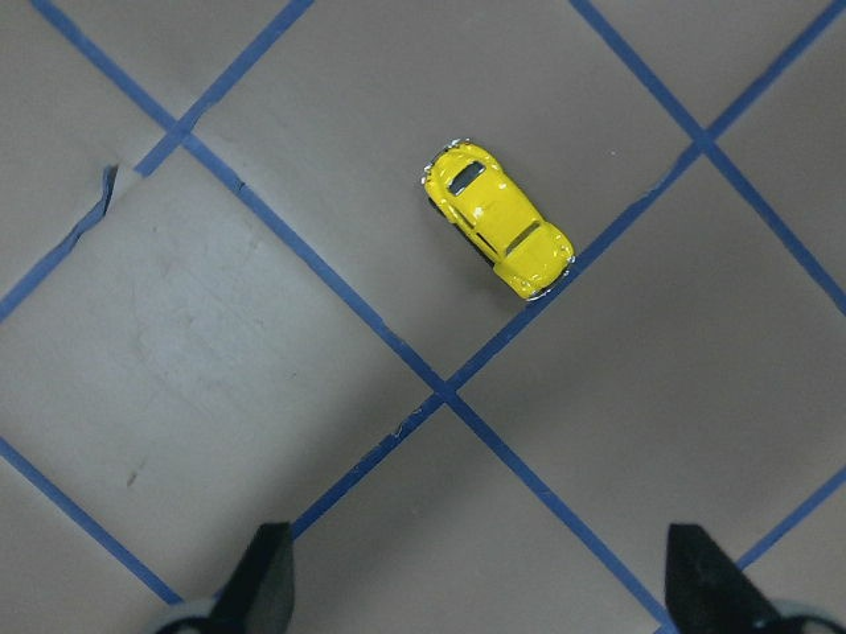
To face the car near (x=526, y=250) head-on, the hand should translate 1.8 inches right and 3.0 inches up.
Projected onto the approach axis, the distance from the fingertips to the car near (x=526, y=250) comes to 8.3 inches.
